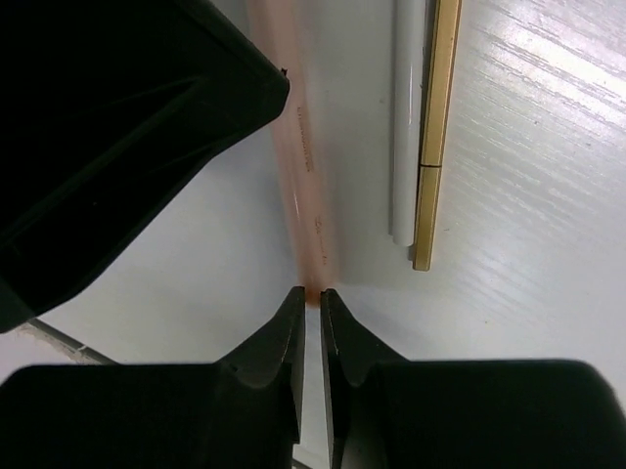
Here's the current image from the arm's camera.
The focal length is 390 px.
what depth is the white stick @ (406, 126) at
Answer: The camera is 11.9 centimetres from the white stick @ (406, 126).
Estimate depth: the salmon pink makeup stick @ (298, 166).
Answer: 13.5 centimetres or so.
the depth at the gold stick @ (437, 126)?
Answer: Roughly 11.6 centimetres from the viewpoint.
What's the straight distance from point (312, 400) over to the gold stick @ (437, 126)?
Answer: They're about 14.6 centimetres apart.
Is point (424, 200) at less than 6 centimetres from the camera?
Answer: No
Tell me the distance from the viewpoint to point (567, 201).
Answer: Looks like 12.1 centimetres.
